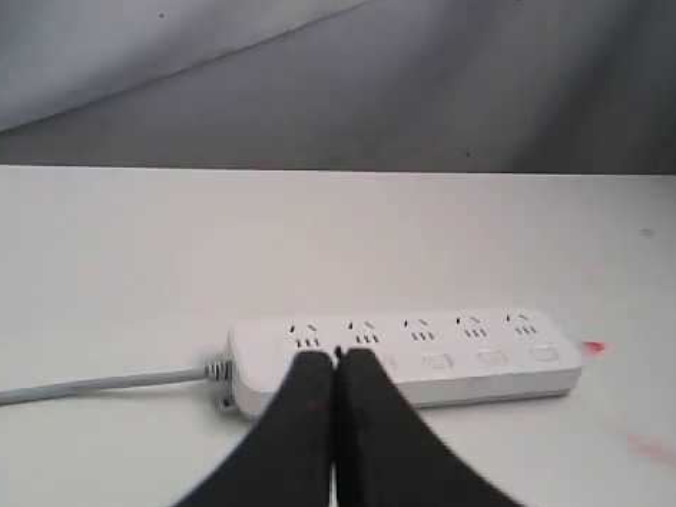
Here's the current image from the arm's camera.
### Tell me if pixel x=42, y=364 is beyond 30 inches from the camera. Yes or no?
No.

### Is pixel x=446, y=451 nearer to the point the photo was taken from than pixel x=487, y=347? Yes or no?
Yes.

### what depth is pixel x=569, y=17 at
About 39.6 inches.

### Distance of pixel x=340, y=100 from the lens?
About 37.4 inches.

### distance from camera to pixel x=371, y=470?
About 3.1 inches.

